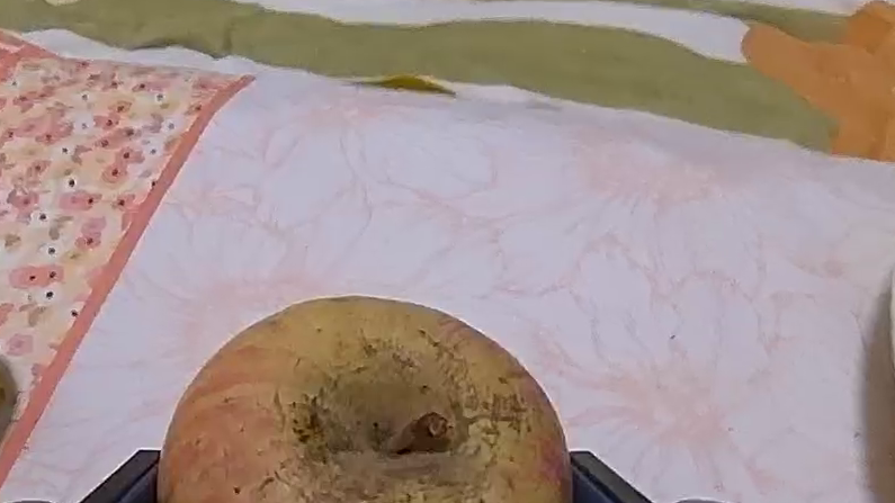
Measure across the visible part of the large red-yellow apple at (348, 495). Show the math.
Actual span: about 5.9 cm
Edges: (159, 495), (571, 495)
Apparent span = 571 - 159 = 412 px
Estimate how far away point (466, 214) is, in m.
0.242
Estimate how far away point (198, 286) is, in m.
0.235
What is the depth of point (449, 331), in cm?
12.9
